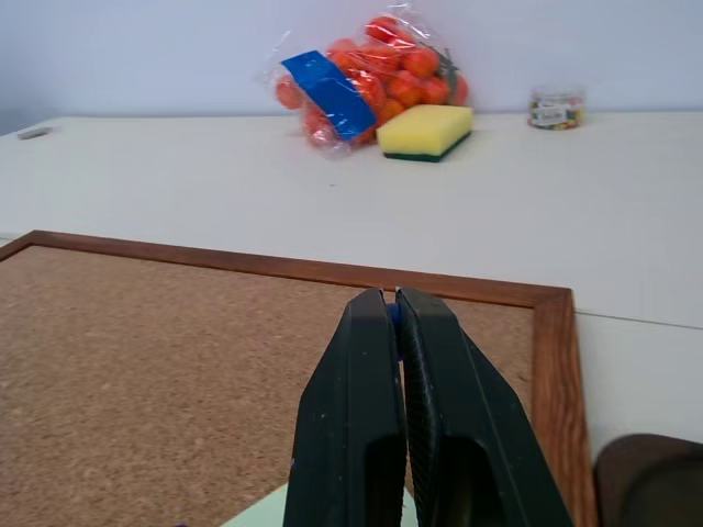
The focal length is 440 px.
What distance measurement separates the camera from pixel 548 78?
0.487 meters

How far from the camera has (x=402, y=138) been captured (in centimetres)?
41.2

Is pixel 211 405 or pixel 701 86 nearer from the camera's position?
pixel 211 405

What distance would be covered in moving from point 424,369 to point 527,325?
145 millimetres

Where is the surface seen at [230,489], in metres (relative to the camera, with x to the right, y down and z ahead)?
(-0.039, 0.075, 0.144)

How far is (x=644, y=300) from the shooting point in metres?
0.214

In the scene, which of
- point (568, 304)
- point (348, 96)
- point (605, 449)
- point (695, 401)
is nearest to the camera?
point (605, 449)

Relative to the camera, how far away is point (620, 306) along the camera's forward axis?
0.212 meters

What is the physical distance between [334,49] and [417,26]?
0.105m

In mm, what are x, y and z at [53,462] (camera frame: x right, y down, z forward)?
(-109, 74, 160)

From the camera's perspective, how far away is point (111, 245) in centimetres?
30.8

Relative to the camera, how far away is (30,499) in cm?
14.9

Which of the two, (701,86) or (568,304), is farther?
(701,86)

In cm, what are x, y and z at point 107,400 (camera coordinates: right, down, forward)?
(-10.2, 5.8, 18.4)

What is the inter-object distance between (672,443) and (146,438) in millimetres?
185

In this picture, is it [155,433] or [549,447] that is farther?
[155,433]

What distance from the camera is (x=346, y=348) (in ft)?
0.239

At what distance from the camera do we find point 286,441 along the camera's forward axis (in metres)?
0.157

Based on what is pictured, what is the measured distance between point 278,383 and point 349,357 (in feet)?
0.397

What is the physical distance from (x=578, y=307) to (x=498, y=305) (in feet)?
0.139

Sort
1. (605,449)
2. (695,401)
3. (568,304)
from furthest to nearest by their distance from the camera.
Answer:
1. (568,304)
2. (695,401)
3. (605,449)

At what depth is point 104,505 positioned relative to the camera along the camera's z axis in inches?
5.66
